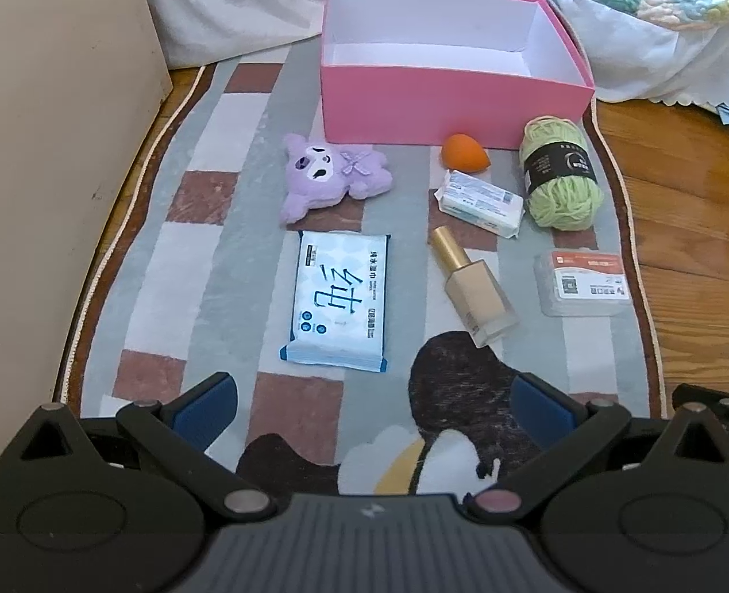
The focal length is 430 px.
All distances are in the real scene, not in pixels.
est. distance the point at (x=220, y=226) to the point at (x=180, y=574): 38 cm
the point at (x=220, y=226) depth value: 39 cm
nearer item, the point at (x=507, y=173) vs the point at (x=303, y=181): the point at (x=303, y=181)
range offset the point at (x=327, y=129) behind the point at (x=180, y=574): 38 cm
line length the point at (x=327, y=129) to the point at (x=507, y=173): 20 cm
